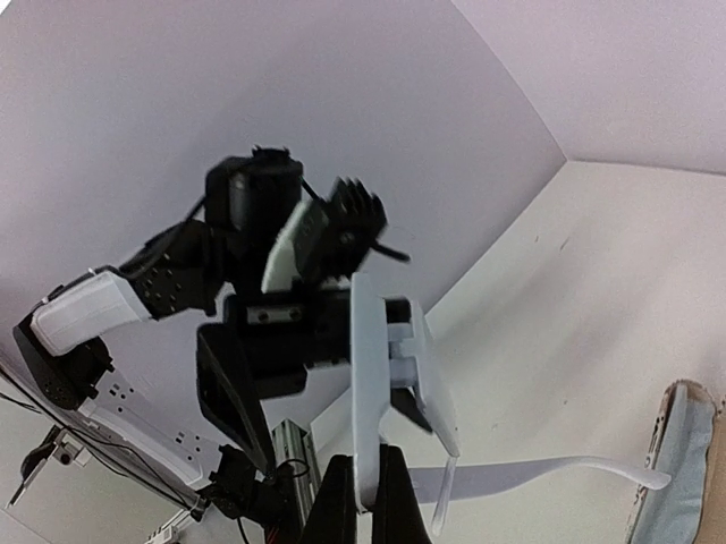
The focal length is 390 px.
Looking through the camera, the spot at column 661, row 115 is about 400 mm away.
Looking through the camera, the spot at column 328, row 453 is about 587 mm away.
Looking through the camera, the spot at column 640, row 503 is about 192 mm away.
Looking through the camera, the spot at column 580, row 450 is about 305 mm away.
